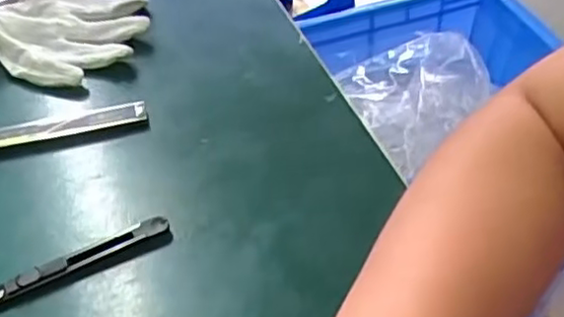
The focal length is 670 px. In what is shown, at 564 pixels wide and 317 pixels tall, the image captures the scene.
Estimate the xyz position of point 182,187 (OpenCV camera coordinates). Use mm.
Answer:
(-54, 15, 364)

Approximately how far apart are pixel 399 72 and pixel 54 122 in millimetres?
489

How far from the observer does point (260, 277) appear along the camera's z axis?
0.320 meters

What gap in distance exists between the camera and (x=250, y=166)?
372 millimetres

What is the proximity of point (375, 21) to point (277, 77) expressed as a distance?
457mm

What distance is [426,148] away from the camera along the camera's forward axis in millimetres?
772

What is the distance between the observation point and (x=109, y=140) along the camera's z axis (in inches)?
15.19

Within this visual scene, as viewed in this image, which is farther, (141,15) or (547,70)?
(141,15)

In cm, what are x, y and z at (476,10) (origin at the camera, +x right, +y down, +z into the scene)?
(23.1, -17.7, 88.2)

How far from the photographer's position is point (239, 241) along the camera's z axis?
13.25 inches

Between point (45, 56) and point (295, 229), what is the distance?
0.210 metres

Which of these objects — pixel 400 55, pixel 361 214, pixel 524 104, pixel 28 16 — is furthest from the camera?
pixel 400 55

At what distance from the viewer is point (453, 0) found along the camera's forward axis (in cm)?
87.6

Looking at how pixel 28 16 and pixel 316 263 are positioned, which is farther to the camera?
pixel 28 16

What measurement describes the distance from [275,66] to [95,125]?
0.119 meters

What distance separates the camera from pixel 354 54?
821 mm

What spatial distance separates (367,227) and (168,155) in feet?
0.389

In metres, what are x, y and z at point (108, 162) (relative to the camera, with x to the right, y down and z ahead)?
(-0.098, 0.002, 0.374)

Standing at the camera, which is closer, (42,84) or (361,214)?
(361,214)

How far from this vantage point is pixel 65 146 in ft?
1.259

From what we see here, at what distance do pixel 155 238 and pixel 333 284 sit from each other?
91mm

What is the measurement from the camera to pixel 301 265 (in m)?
0.325

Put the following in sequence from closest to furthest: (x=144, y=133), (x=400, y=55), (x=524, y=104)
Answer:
(x=524, y=104), (x=144, y=133), (x=400, y=55)
